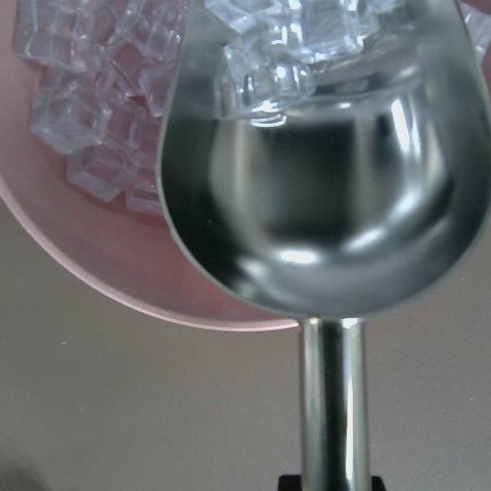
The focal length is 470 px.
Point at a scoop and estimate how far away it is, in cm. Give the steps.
Location: (327, 214)
Edges: (180, 245), (470, 245)
Size in pixels = 470 - 180 = 290 px
True size ~ 8.4 cm
Depth = focal length * true size / size in pixels = 470 * 8.4 / 290 = 13.6 cm
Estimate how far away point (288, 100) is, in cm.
14.1
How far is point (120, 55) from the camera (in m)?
0.209
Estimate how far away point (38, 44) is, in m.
0.185
